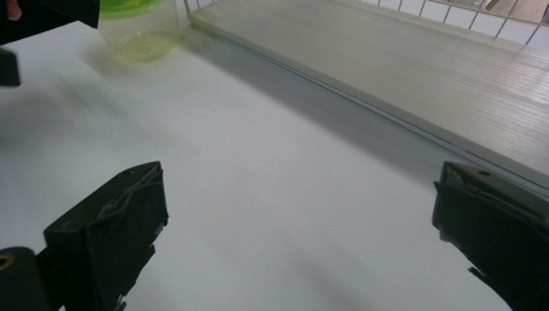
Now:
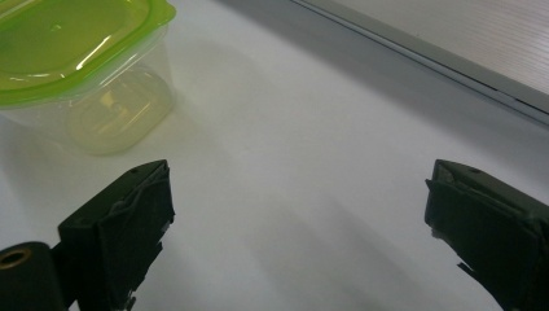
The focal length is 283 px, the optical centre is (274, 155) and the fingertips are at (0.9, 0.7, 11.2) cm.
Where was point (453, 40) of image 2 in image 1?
[415, 104]
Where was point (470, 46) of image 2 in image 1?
[429, 108]
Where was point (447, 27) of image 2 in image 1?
[410, 93]
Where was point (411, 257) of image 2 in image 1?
[392, 286]
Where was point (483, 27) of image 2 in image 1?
[439, 93]
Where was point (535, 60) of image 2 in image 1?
[478, 120]
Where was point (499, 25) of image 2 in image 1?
[450, 91]
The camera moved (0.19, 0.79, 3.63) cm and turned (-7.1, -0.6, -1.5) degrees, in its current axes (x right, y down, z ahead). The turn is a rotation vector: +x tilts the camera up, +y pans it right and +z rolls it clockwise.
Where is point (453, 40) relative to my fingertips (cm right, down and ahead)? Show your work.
In image 1: (415, 104)
Lens distortion: small
Corrected for the turn = (415, 104) rotated by (7.1, 0.6, 1.5) degrees = (425, 70)
Disparity in y = 70 − 40 = 30 px
Pixels from centre = 70 − 155 = -85 px
Depth = (focal length × move down − pixels from centre × move ahead) / disparity = (283 × 0.79 − (-85) × 3.63) / 30 = (223.57 − (-308.55)) / 30 = 532.12 / 30 = 17.7 cm
Right of the camera ≈ 11.4 cm
Down from the camera ≈ -7.3 cm
From the fingertips = (right, down, depth) − fingertips = (11.4, -7.3, 17.7) − (0.9, 0.7, 11.2) = (10.5, -8.0, 6.5) cm
If I closed now, would that point be between the fingertips? no
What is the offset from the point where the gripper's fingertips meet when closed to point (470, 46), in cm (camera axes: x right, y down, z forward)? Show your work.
In image 1: (429, 108)
Lens distortion: small
Corrected for the turn = (429, 108) rotated by (7.1, 0.6, 1.5) degrees = (439, 75)
Disparity in x = 439 − 470 = -31 px
Pixels from centre = 439 − 274 = 165 px
Depth = (focal length × move right − pixels from centre × move ahead) / disparity = (283 × 0.19 − 165 × 3.63) / (-31) = (53.77 − 598.95) / (-31) = -545.18 / (-31) = 17.6 cm
Right of the camera ≈ 12.4 cm
Down from the camera ≈ -6.9 cm
From the fingertips = (right, down, depth) − fingertips = (12.4, -6.9, 17.6) − (0.9, 0.7, 11.2) = (11.5, -7.6, 6.4) cm
If I closed now, would that point be between the fingertips? no
